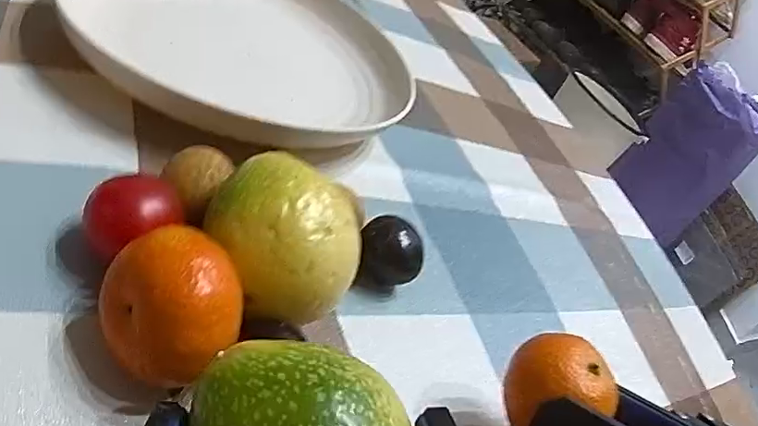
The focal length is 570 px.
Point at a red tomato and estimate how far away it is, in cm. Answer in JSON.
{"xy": [124, 206], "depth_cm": 15.9}
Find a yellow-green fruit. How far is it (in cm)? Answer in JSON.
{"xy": [288, 227], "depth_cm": 15.7}
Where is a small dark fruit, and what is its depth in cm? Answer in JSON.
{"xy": [391, 261], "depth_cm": 21.2}
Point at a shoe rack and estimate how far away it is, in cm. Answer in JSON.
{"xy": [720, 14], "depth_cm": 114.4}
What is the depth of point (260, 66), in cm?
28.7
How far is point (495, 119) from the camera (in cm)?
38.9
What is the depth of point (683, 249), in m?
1.31
